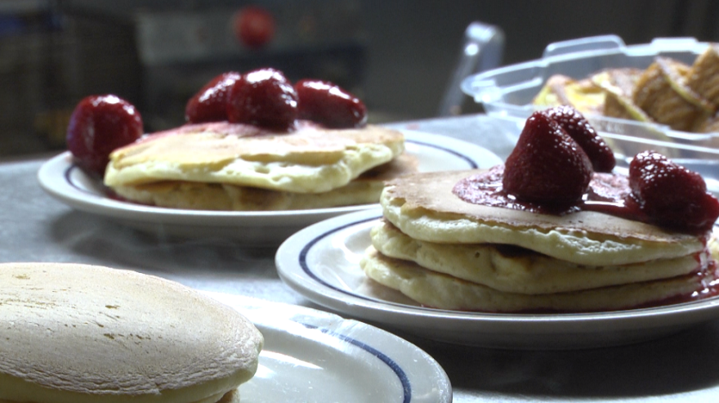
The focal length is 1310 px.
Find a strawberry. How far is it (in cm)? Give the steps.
Pixel: (547, 165)
Opposite edges: (525, 123), (567, 204)
Span in pixels = sqrt((567 - 525)**2 + (204 - 123)**2) = 91 px
Actual span ~ 3.8 cm
Distance = focal length * actual span / span in pixels = 1310 * 3.8 / 91 = 54.7 cm
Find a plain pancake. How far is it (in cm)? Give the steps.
Pixel: (520, 265)
Opposite edges: (375, 248), (694, 270)
Span in pixels = sqrt((694 - 375)**2 + (270 - 248)**2) = 320 px
Actual span ~ 12.7 cm
Distance = focal length * actual span / span in pixels = 1310 * 12.7 / 320 = 52.0 cm
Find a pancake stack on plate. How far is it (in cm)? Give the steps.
Pixel: (259, 166)
Opposite edges: (107, 171), (416, 161)
Span in pixels = sqrt((416 - 107)**2 + (171 - 161)**2) = 309 px
Actual span ~ 15.8 cm
Distance = focal length * actual span / span in pixels = 1310 * 15.8 / 309 = 67.0 cm
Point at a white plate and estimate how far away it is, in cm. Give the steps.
Pixel: (237, 222)
Opposite edges: (54, 196), (498, 160)
Span in pixels = sqrt((498 - 54)**2 + (196 - 160)**2) = 445 px
Actual span ~ 22.0 cm
Distance = focal length * actual span / span in pixels = 1310 * 22.0 / 445 = 64.8 cm
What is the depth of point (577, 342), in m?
0.500
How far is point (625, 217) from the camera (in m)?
0.537
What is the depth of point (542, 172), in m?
0.536
